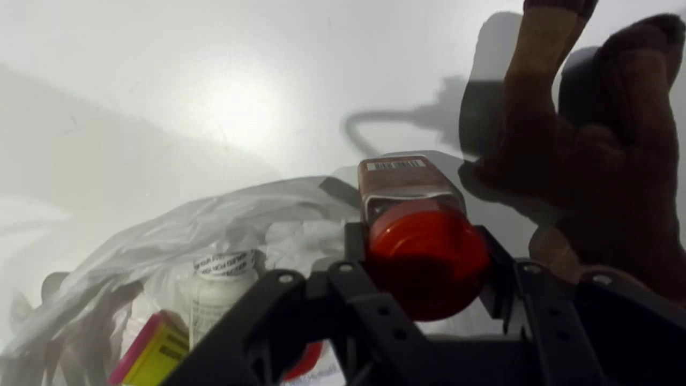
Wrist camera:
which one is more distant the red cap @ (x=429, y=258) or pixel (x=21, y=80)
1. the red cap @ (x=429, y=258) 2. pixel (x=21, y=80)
2
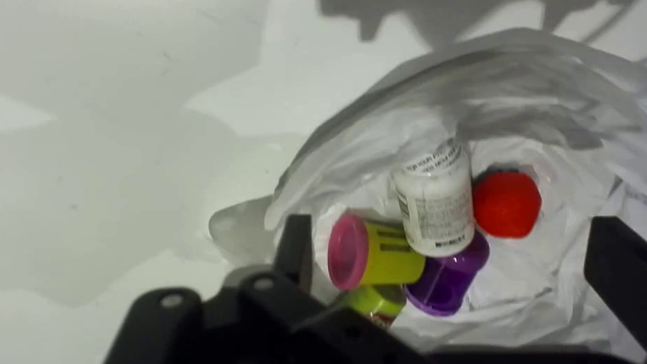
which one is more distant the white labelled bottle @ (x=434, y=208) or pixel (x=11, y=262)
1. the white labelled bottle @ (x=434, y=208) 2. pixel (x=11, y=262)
2
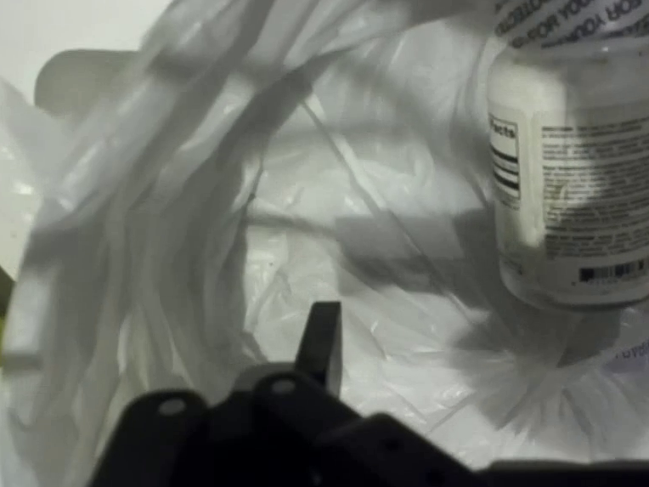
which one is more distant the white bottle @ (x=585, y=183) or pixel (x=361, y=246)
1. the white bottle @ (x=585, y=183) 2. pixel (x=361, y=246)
2
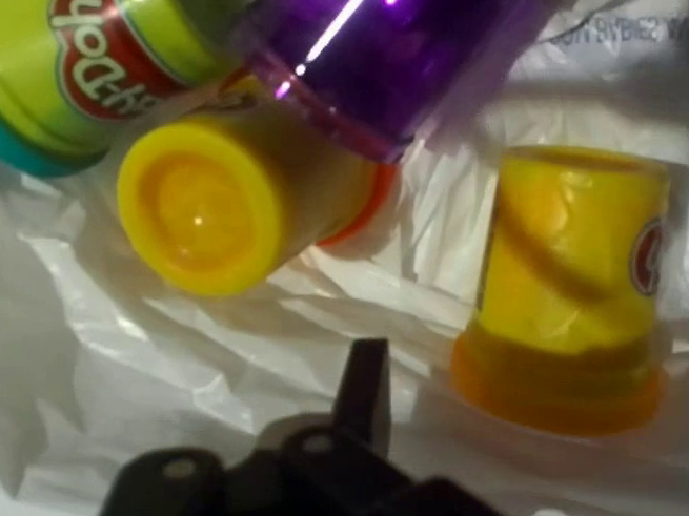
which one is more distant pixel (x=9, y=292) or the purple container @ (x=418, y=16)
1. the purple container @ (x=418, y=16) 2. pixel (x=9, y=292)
2
